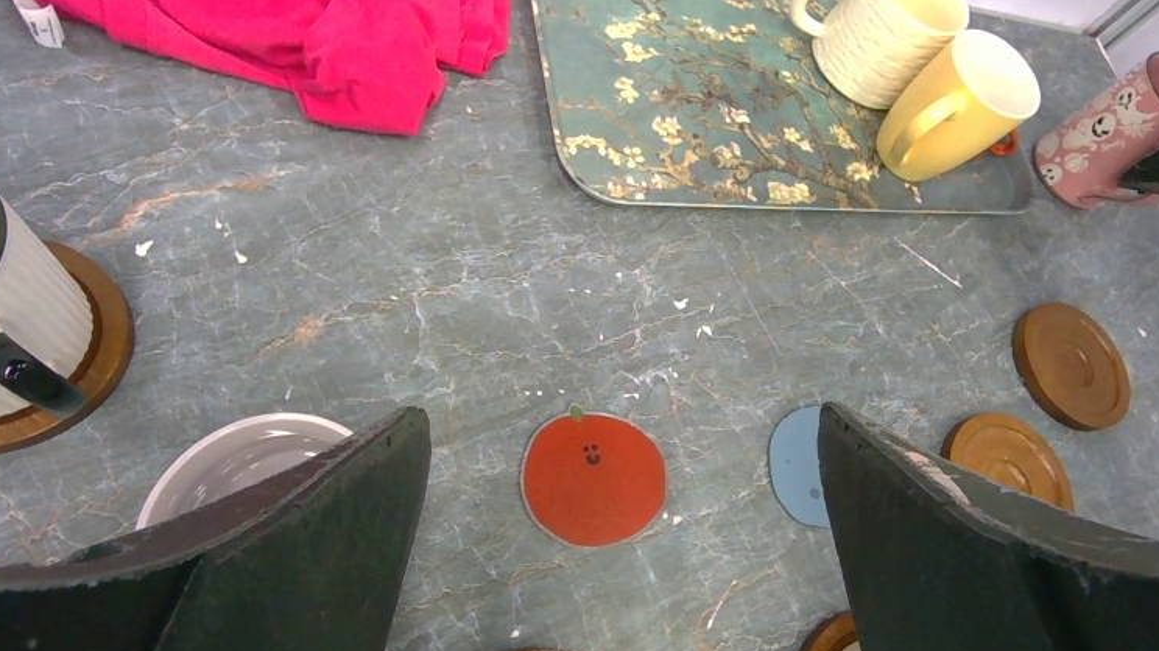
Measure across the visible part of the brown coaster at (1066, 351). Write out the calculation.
Physical size: about 10.7 cm
Endpoints: (1040, 305), (1102, 428)
Apparent size = sqrt((1102 - 1040)^2 + (428 - 305)^2) = 138 px
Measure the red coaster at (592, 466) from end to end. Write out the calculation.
Physical size: about 8.5 cm
Endpoints: (522, 480), (665, 480)
Apparent size = 665 - 522 = 143 px
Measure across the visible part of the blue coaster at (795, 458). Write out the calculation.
Physical size: about 7.0 cm
Endpoints: (792, 413), (801, 521)
Apparent size = sqrt((801 - 792)^2 + (521 - 413)^2) = 108 px
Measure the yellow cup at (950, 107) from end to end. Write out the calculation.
Physical size: about 12.4 cm
Endpoints: (882, 158), (1020, 56)
Apparent size = sqrt((1020 - 882)^2 + (158 - 56)^2) = 172 px
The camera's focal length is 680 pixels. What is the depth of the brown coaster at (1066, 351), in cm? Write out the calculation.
Distance = focal length * physical size / apparent size = 680 * 10.7 / 138 = 52.7 cm
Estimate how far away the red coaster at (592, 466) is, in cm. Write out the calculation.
Distance = focal length * physical size / apparent size = 680 * 8.5 / 143 = 40.4 cm
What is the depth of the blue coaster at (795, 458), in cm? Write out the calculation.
Distance = focal length * physical size / apparent size = 680 * 7.0 / 108 = 44.1 cm
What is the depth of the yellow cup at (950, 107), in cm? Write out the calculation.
Distance = focal length * physical size / apparent size = 680 * 12.4 / 172 = 49.0 cm
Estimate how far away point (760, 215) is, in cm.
51.0
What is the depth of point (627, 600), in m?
0.372
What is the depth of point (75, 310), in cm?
30.9
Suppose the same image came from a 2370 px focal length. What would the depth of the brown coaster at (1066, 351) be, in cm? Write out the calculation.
Distance = focal length * physical size / apparent size = 2370 * 10.7 / 138 = 183.8 cm
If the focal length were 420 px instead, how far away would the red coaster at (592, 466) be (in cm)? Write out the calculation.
Distance = focal length * physical size / apparent size = 420 * 8.5 / 143 = 25.0 cm
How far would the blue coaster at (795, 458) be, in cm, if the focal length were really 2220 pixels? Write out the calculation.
Distance = focal length * physical size / apparent size = 2220 * 7.0 / 108 = 143.9 cm
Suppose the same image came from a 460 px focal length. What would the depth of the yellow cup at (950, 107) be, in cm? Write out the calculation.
Distance = focal length * physical size / apparent size = 460 * 12.4 / 172 = 33.2 cm
